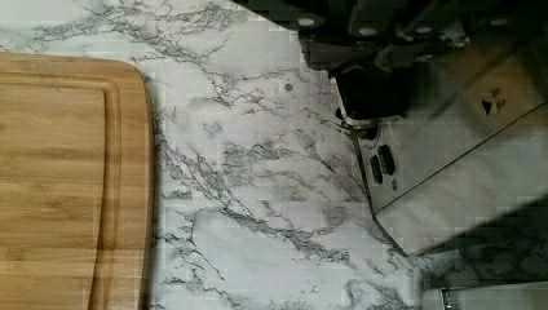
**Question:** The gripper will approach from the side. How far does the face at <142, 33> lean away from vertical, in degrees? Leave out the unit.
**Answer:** 90

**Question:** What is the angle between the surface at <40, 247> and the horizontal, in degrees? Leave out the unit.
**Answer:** 0

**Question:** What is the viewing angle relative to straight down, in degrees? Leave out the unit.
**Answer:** 22

